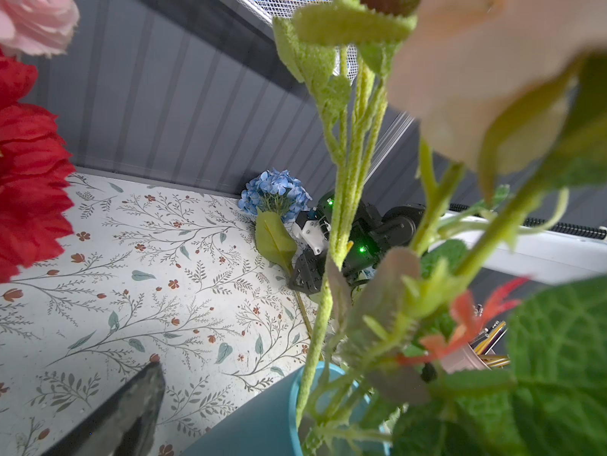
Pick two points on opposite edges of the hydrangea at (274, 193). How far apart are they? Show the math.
Physical size ≈ 15.5 cm
Edge pixels: (246, 187), (307, 201)
Apparent size = √((307 - 246)² + (201 - 187)²) = 63 px
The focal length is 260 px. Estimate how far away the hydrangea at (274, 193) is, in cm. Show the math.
Depth = focal length · physical size / apparent size = 260 · 15.5 / 63 = 64.0 cm
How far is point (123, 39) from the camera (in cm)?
39.8
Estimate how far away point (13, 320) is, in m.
0.268
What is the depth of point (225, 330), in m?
0.392
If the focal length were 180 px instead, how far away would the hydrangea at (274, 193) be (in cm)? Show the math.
Depth = focal length · physical size / apparent size = 180 · 15.5 / 63 = 44.3 cm
